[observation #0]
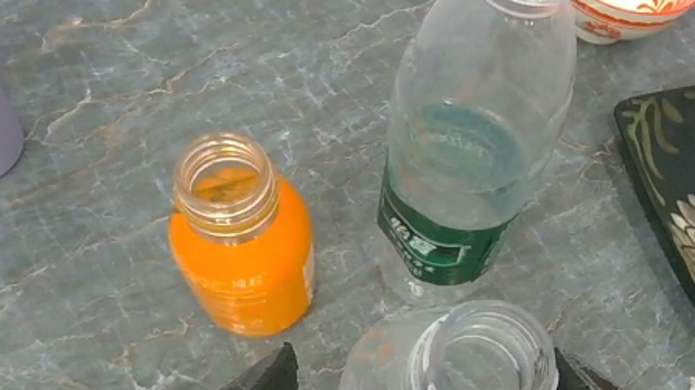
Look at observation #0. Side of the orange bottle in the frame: left.
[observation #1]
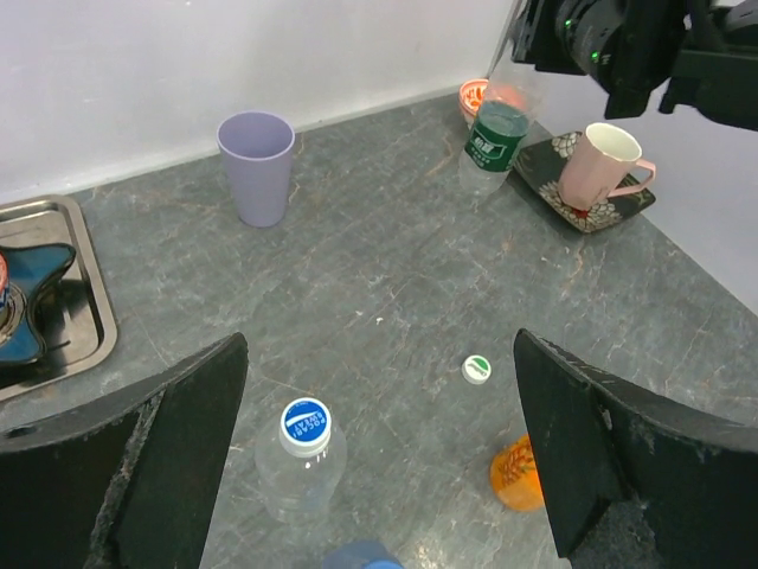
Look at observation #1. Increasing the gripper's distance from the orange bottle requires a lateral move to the left.
